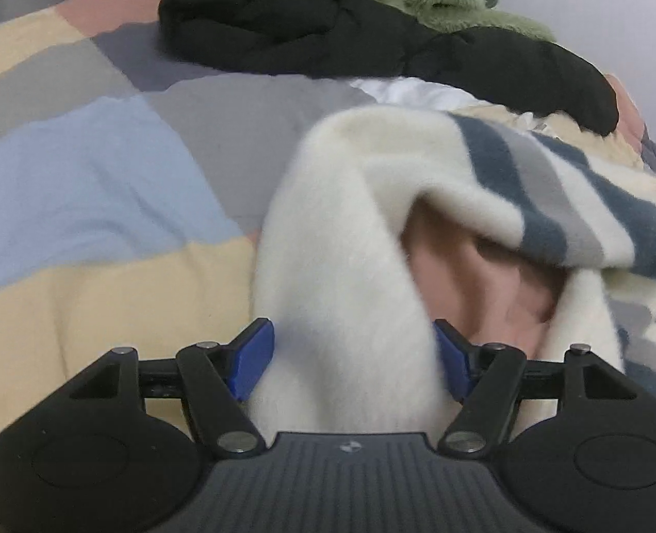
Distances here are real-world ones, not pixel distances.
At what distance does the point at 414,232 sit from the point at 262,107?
0.163 meters

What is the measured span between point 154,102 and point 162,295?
6.76 inches

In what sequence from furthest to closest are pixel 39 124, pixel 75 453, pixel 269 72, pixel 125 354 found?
pixel 269 72
pixel 39 124
pixel 125 354
pixel 75 453

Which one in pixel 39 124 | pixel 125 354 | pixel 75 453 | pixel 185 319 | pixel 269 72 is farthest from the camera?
pixel 269 72

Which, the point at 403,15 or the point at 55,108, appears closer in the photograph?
the point at 55,108

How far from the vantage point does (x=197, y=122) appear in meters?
0.260

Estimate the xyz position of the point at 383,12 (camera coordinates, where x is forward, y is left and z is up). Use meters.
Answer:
(0.336, -0.054, 0.262)

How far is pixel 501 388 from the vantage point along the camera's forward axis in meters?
0.079

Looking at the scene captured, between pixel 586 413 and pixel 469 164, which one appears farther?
pixel 469 164

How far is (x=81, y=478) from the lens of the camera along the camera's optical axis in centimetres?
4.7

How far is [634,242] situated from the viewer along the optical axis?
207 millimetres

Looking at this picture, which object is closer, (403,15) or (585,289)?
(585,289)

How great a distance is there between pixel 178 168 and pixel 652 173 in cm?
64.7

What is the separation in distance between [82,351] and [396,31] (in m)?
0.386

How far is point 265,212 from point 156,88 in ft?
0.521

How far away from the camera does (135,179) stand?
0.215m

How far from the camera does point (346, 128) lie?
0.769 ft

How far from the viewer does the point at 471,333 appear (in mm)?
182

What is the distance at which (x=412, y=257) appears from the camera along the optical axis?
22.2 centimetres

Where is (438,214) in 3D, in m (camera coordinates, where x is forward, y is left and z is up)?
(0.212, -0.062, 0.029)

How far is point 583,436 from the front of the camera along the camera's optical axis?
5.4 cm

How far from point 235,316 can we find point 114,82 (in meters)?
0.239

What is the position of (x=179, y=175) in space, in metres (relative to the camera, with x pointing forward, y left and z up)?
(0.227, 0.095, 0.056)
